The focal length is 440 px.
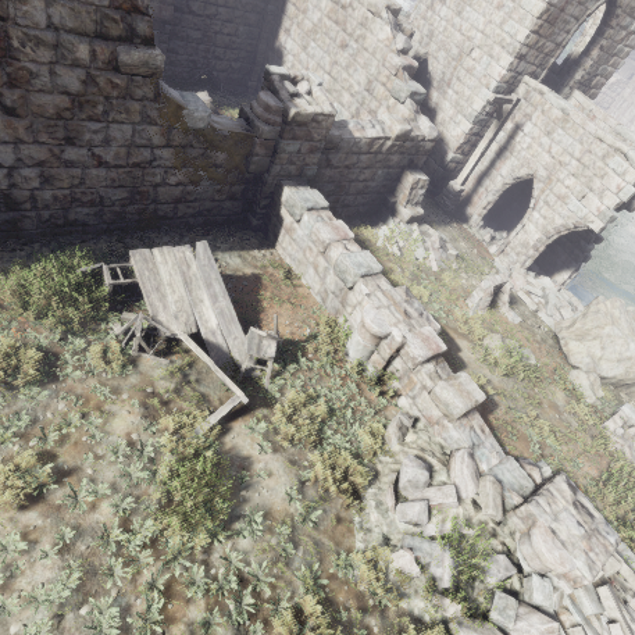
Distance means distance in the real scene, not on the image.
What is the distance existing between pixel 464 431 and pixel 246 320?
4844 mm

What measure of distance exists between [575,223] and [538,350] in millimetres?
5225

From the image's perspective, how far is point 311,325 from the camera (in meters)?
9.98

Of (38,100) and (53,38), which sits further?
(38,100)

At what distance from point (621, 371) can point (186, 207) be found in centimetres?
1240

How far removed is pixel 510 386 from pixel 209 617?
827cm

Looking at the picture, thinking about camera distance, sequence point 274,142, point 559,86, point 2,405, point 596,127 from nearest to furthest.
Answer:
point 2,405 → point 274,142 → point 596,127 → point 559,86

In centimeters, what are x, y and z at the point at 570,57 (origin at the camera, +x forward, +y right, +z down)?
(1841, 1088, -1119)

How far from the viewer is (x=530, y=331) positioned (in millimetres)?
13101

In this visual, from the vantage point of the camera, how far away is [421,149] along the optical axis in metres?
13.6

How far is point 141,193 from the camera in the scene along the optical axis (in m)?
9.70

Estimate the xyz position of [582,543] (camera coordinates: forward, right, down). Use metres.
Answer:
(6.90, 4.15, 3.53)

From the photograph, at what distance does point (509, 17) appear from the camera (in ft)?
48.6

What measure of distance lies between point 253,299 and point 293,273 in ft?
4.86

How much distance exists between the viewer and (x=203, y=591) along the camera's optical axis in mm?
5733

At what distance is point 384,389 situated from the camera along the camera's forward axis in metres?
9.34

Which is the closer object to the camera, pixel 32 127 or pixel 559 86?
pixel 32 127

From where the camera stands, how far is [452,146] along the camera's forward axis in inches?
685

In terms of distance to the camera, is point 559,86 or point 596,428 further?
point 559,86

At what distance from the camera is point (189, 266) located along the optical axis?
28.8 feet

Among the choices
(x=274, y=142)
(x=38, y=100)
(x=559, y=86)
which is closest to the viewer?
(x=38, y=100)

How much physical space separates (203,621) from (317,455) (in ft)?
9.03

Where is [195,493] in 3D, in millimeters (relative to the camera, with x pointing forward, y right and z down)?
(6609, -1767, 2554)
